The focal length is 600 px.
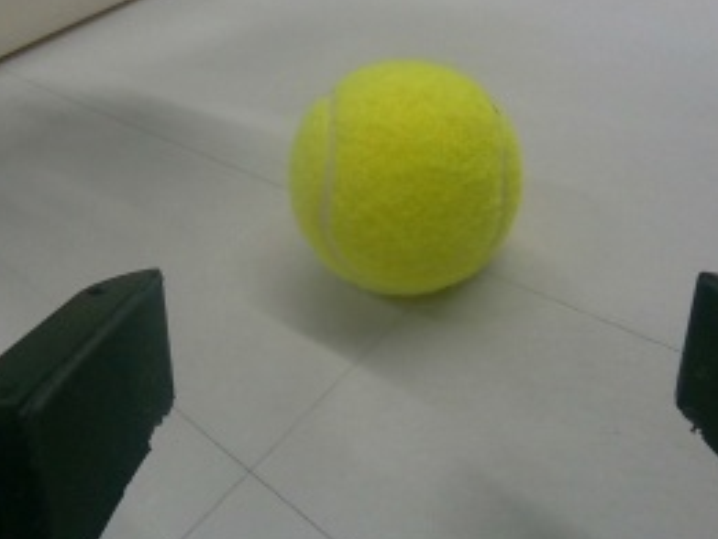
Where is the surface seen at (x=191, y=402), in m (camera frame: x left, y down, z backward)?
(0.047, 0.038, -0.170)

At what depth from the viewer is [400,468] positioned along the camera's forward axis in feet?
0.478

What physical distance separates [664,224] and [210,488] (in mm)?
160

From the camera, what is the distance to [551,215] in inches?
8.06

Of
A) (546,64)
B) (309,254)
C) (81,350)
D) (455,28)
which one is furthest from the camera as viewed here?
(455,28)

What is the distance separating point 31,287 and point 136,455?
0.539 feet

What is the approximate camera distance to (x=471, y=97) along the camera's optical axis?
0.153 m

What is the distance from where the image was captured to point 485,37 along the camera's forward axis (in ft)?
1.041

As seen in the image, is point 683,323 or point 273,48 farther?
point 273,48

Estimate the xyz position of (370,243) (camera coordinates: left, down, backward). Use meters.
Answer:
(-0.003, -0.007, -0.153)

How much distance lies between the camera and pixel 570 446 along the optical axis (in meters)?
0.143

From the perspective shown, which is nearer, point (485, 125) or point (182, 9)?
point (485, 125)

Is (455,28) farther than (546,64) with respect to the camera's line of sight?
Yes

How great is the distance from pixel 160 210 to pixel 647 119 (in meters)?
0.200

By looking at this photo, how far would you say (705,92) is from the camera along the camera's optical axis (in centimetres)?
24.7

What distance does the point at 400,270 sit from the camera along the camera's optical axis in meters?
0.157

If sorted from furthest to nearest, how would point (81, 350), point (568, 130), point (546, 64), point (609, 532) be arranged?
point (546, 64)
point (568, 130)
point (609, 532)
point (81, 350)

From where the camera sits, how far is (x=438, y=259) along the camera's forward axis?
0.155 m

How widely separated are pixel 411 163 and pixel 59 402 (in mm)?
100

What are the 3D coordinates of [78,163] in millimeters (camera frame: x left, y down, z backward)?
(132, -50, -282)

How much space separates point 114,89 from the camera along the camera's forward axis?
339 mm

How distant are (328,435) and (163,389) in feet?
0.235

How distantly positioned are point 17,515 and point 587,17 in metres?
0.338
